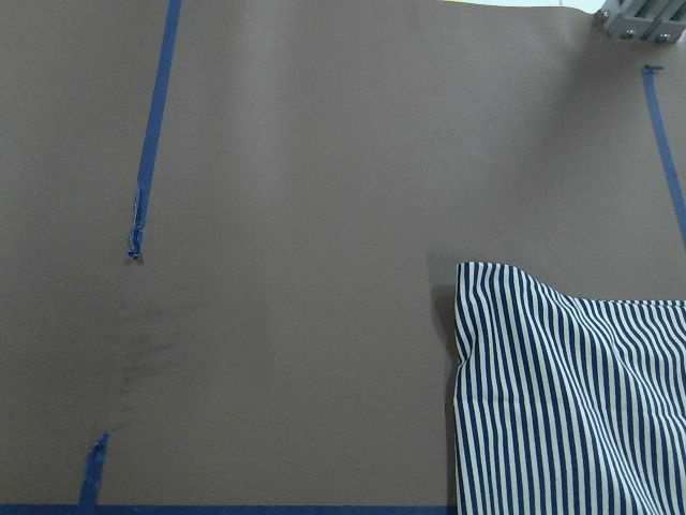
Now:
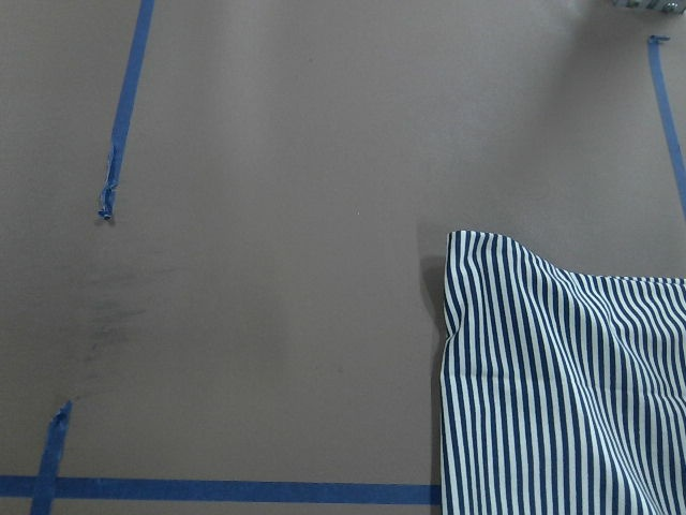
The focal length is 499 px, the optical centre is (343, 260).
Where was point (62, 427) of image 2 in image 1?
[100, 458]
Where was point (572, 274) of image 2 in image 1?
[576, 299]
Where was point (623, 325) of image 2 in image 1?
[626, 348]
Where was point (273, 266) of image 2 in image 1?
[293, 299]
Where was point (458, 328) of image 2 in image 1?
[469, 355]
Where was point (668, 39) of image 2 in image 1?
[662, 68]
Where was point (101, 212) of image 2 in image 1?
[130, 253]
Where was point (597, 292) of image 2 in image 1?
[601, 316]
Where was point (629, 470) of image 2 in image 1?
[637, 489]
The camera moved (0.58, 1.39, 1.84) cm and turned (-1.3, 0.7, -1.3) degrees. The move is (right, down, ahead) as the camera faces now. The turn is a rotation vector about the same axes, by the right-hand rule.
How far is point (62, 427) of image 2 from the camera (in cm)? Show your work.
Match in image 1: (100, 458)
Lens distortion: small
Without the rotation = (100, 458) rotated by (1.3, -0.7, 1.3) degrees = (90, 441)
Shift in x = 90 − 62 = 28 px
Pixels from centre = 90 − 343 = -253 px
Depth = (focal length × move right − pixels from centre × move ahead) / shift = (499 × 0.58 − (-253) × 1.84) / 28 = (289.42 − (-465.52)) / 28 = 754.94 / 28 = 27.0 cm
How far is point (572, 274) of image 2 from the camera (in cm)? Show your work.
Match in image 1: (576, 299)
Lens distortion: small
Without the rotation = (576, 299) rotated by (1.3, -0.7, 1.3) degrees = (567, 293)
Shift in y = 293 − 274 = 19 px
Pixels from centre = 293 − 260 = 33 px
Depth = (focal length × move down − pixels from centre × move ahead) / shift = (499 × 1.39 − 33 × 1.84) / 19 = (693.61 − 60.72) / 19 = 632.89 / 19 = 33.3 cm
